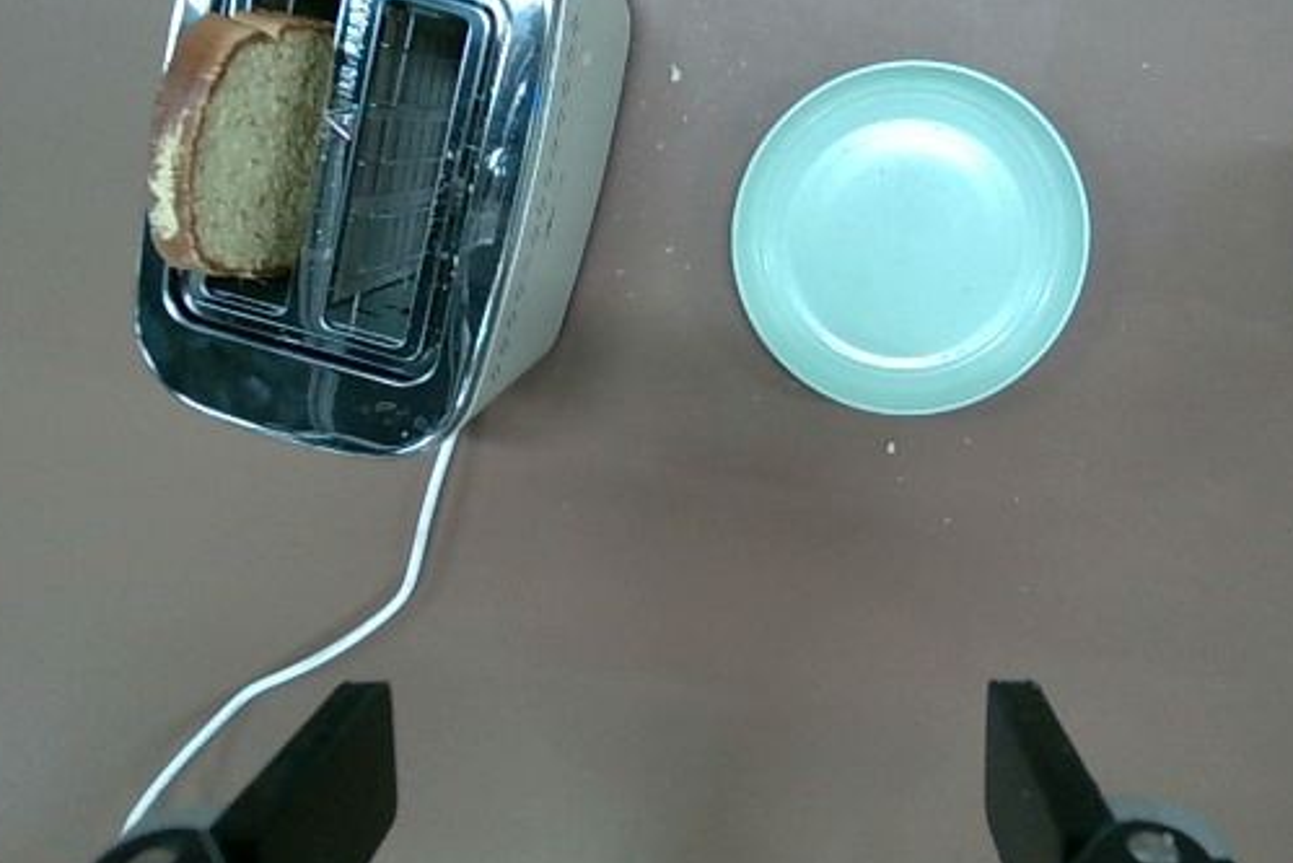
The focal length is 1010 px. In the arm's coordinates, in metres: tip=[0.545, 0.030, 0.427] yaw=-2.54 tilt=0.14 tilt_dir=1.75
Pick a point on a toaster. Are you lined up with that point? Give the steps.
Toaster: pixel (519, 130)
Spot straight below the gripper: (780, 273)
Error right in the image ≈ -0.098 m
Error up in the image ≈ 0.088 m
Image right, in the arm's axes = (cos(yaw), sin(yaw)) = (cos(-2.54), sin(-2.54)) = (-0.824, -0.566)
Image up, in the arm's axes = (-sin(yaw), cos(yaw)) = (0.566, -0.824)
Move = error right × image right + error up × image up = -0.098 × (-0.824, -0.566) + 0.088 × (0.566, -0.824) = (0.131, -0.017) m
New position = tip + move = (0.545, 0.030) + (0.131, -0.017) = (0.676, 0.013) m
Distance to move = √(0.131² + (-0.017)²) = 0.132 m
Lined up (within 0.02 m)? 0.132 ≥ 0.02, so no
